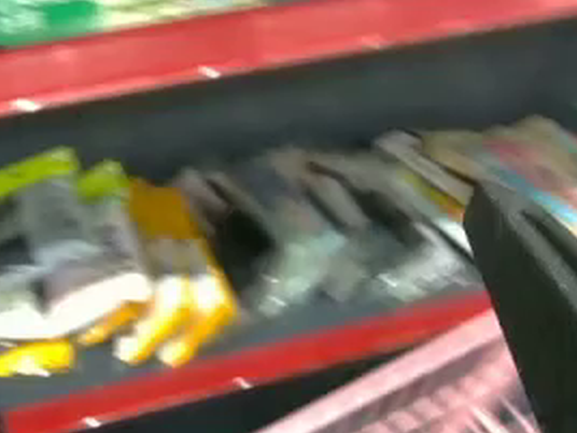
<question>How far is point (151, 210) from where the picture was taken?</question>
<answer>87.3 cm.</answer>
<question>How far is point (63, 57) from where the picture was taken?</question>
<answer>46.0 cm.</answer>
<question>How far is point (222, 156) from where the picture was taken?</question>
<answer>97.0 cm.</answer>
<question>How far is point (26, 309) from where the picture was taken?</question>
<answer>75.5 cm.</answer>
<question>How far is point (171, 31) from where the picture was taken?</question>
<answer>48.7 cm.</answer>
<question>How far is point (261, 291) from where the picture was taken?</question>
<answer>81.5 cm.</answer>
